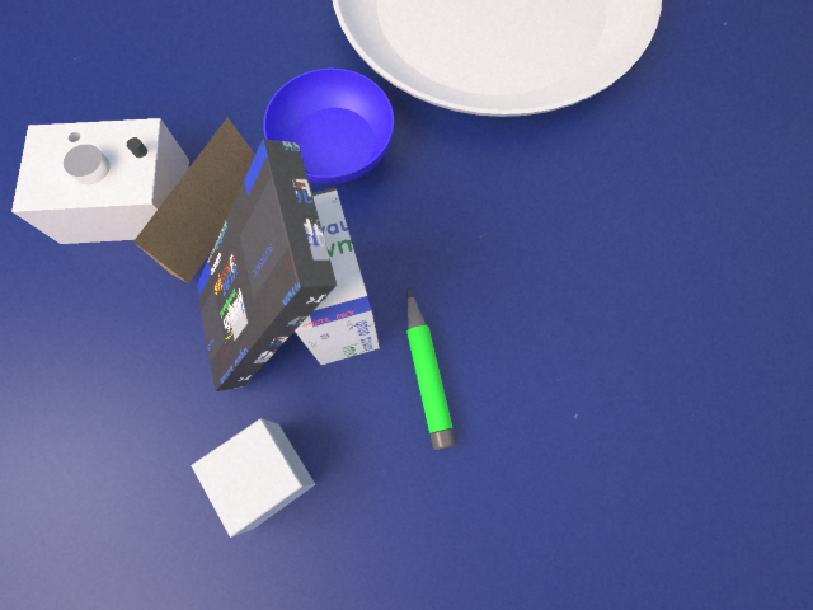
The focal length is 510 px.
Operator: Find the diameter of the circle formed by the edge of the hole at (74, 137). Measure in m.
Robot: 0.008 m.
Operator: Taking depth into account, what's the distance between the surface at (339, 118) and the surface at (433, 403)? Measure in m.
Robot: 0.215 m.
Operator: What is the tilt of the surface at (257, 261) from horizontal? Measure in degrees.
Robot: 58°.
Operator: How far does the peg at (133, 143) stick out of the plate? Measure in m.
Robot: 0.009 m.
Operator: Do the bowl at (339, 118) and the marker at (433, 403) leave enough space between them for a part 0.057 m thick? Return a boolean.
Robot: True
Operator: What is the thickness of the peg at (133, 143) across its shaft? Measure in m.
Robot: 0.009 m.
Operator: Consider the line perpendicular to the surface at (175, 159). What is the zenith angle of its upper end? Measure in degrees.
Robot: 90°.
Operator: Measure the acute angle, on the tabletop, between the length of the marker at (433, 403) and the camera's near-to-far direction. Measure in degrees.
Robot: 13°.
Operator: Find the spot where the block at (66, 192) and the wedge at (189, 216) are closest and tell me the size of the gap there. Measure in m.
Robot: 0.009 m.
